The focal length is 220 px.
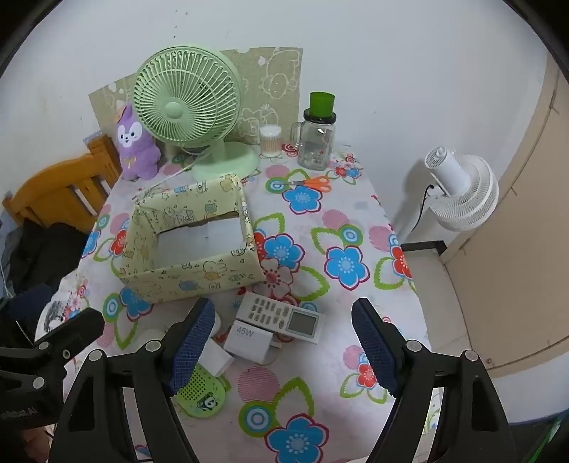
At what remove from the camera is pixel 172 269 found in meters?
0.25

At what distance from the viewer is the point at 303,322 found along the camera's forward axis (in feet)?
0.96

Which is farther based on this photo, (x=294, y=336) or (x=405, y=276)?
(x=405, y=276)

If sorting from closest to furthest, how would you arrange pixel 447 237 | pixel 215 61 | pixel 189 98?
pixel 215 61
pixel 189 98
pixel 447 237

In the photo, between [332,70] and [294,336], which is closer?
[294,336]

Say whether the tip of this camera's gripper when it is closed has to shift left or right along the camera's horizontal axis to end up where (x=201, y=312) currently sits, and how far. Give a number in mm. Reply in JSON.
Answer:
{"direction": "left", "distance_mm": 41}

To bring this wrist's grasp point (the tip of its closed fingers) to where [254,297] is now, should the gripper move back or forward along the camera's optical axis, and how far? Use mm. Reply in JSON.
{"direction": "forward", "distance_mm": 185}

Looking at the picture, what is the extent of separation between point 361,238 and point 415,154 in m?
0.52

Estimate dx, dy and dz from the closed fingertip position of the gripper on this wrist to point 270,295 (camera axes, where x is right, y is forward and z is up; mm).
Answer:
(-20, 207, -44)

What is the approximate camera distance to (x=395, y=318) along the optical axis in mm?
310

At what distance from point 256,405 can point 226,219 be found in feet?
1.07

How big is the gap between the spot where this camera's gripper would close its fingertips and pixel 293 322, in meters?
0.18

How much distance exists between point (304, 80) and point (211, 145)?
0.951 feet

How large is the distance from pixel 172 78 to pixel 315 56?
1.169 ft

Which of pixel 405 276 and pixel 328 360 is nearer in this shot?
pixel 328 360

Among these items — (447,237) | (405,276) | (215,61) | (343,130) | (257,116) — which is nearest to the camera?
(215,61)

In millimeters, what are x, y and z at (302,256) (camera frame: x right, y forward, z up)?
(33, 376, -22)

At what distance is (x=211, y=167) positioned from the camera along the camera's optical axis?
1.595 ft

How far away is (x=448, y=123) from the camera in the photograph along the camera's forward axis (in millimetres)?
517

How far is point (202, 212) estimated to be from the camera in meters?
0.38

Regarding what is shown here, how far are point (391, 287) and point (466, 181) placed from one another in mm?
497

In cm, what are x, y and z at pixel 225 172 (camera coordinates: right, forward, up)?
(-13.3, 48.1, 16.7)

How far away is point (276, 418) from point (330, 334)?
0.15m

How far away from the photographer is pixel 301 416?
0.23 meters

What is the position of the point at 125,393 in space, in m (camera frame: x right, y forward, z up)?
(-0.257, 0.222, -0.243)

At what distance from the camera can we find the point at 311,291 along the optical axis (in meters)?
0.34

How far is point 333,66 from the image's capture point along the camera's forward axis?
406 mm
